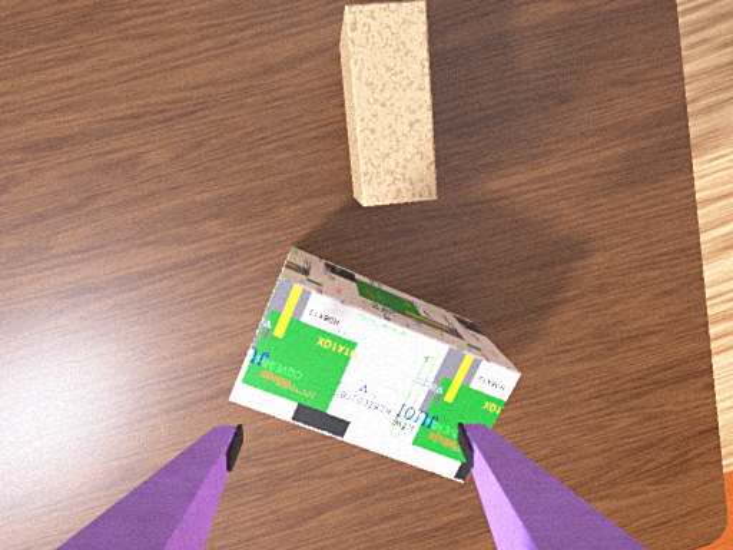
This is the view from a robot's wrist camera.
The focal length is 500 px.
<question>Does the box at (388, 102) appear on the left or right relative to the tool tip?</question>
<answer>right</answer>
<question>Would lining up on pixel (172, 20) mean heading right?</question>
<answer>No.</answer>
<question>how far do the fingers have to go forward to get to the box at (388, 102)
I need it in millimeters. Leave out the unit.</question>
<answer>48</answer>
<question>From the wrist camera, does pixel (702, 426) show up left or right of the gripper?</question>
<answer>right</answer>
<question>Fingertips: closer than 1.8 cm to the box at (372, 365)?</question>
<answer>No.</answer>
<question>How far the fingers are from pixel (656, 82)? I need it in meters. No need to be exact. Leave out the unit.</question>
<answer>0.22</answer>
